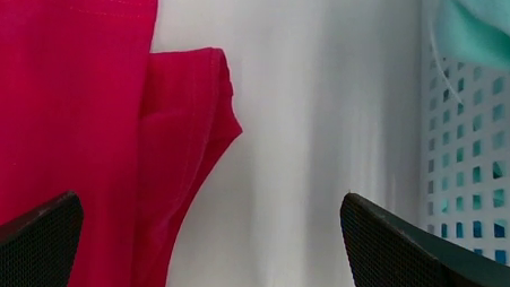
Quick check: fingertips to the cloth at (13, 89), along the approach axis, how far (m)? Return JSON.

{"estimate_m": 0.057}

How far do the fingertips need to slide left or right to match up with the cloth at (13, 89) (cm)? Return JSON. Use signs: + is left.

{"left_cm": 8.3}

